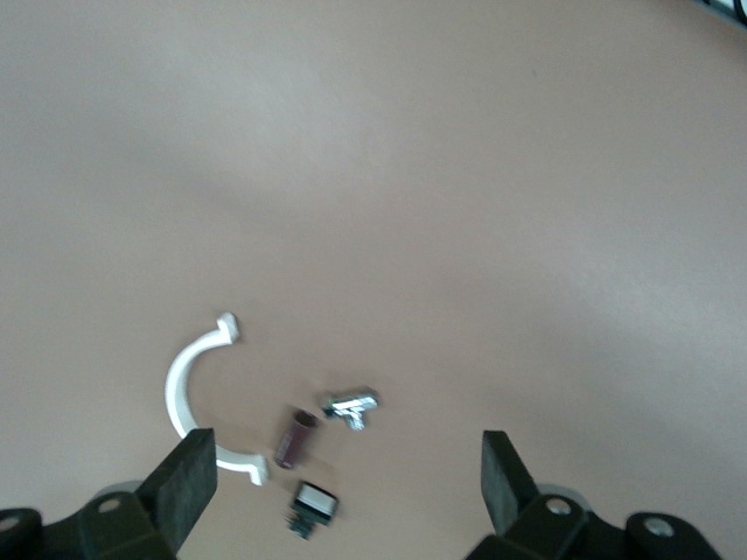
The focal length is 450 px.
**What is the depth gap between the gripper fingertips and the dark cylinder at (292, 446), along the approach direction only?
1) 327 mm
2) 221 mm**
1

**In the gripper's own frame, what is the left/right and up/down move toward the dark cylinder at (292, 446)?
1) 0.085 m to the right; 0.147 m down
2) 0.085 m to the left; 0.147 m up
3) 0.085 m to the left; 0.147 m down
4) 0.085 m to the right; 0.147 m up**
3

